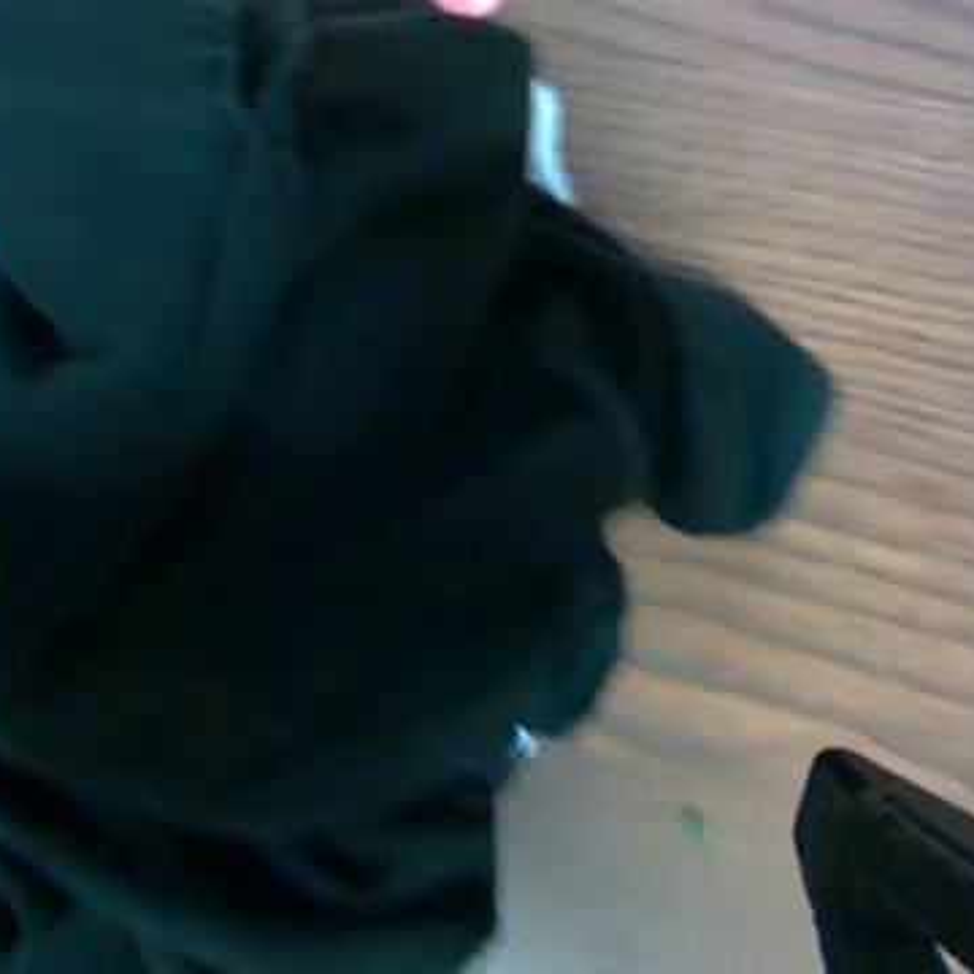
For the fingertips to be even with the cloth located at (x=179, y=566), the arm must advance 6.6 centimeters.
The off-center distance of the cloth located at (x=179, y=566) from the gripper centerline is 3.3 centimeters left.
